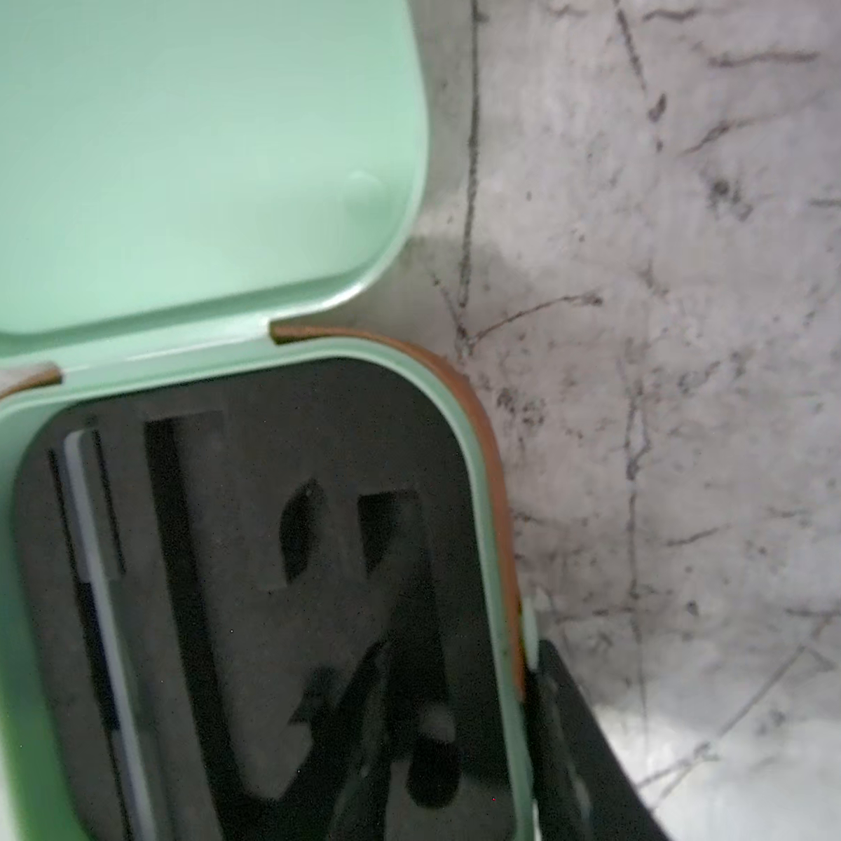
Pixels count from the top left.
[INFO] fingertip distance (the mint-green case @ column 104, row 182): 10.9 cm
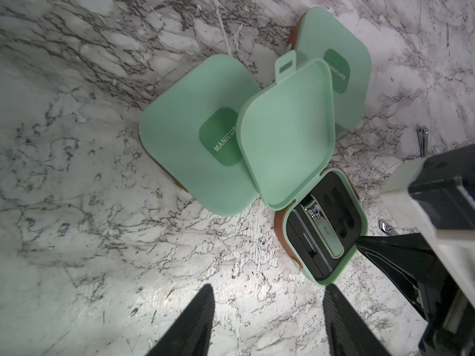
[INFO] fingertip distance (the label @ column 218, row 140): 11.3 cm
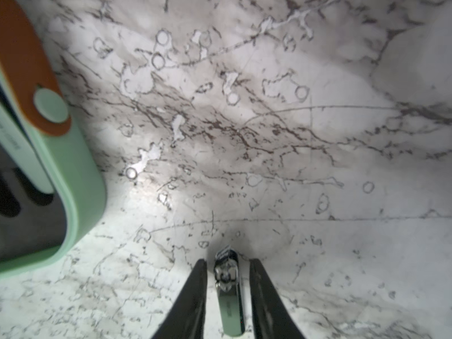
[INFO] fingertip distance (the small clipper @ column 225, row 270): 0.4 cm
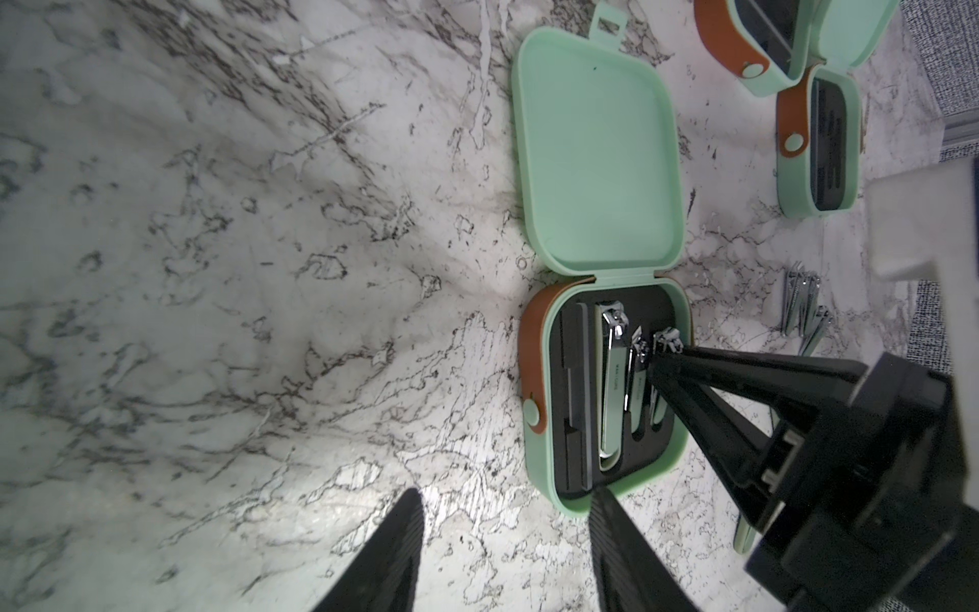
[INFO] fingertip distance (the case @ column 593, row 109): 17.5 cm
